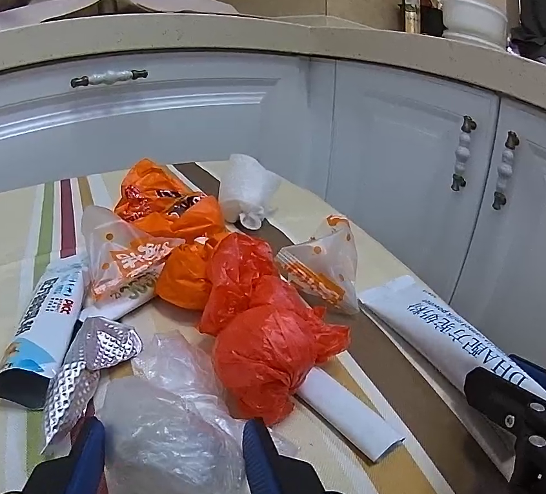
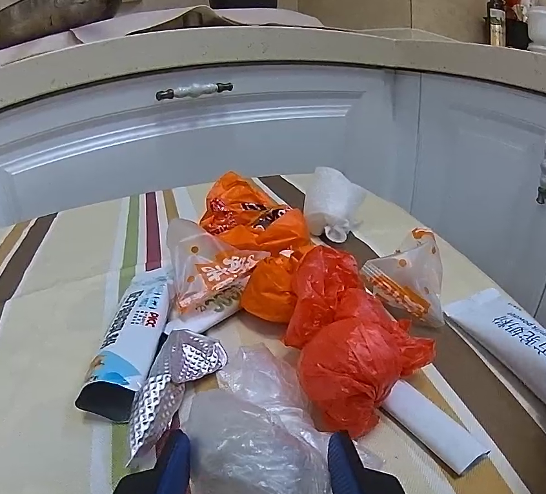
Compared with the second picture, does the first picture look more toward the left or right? Right.
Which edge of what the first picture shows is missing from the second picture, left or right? Right.
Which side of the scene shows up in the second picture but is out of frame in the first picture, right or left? Left.
